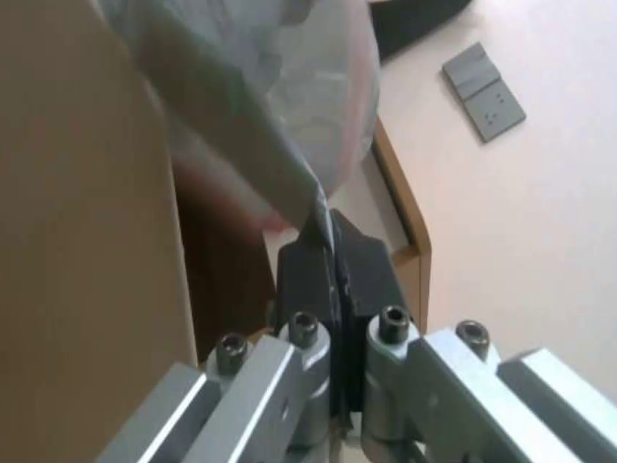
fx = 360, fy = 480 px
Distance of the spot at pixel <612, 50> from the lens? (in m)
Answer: roughly 0.704 meters
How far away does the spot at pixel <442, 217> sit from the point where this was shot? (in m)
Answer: roughly 0.719 meters
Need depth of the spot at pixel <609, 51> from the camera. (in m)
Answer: roughly 0.705 meters
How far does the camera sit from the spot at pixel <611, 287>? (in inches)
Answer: roughly 23.7 inches
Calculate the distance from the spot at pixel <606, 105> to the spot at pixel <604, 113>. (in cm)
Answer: roughly 1.5 centimeters
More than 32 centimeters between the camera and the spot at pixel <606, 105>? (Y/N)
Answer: Y
